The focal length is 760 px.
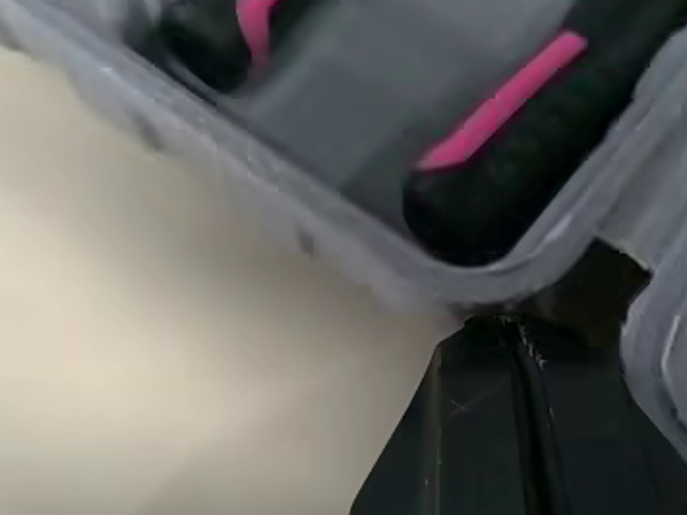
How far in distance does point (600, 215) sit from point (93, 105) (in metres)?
0.068

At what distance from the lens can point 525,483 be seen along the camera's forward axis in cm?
6.3

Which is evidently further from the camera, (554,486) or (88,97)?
(88,97)

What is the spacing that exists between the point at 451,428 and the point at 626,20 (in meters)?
0.063

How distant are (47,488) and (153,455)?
12 millimetres

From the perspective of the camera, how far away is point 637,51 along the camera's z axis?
0.324ft

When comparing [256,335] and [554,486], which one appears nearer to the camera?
[554,486]

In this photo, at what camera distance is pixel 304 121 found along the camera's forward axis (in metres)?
0.103

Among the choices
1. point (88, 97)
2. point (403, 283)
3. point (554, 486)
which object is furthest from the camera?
point (88, 97)

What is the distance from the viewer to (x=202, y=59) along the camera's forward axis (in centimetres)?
10.3

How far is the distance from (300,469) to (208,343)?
20 mm

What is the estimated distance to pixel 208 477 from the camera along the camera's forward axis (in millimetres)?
92

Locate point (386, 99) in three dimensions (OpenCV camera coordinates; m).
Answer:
(0.006, -0.021, 0.104)

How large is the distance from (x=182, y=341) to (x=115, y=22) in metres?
0.041

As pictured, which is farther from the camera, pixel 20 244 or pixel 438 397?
pixel 20 244

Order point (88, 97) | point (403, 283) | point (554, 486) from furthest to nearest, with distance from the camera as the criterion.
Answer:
point (88, 97)
point (403, 283)
point (554, 486)

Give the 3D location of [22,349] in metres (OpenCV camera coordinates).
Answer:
(-0.039, 0.011, 0.099)

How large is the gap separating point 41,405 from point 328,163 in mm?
46

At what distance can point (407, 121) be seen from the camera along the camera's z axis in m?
0.103

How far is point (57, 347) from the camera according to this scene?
0.099 meters

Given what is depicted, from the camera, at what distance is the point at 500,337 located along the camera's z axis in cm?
8.8

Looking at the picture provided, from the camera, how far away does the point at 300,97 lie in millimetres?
104

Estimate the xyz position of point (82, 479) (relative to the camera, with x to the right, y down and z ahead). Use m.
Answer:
(-0.031, 0.026, 0.093)
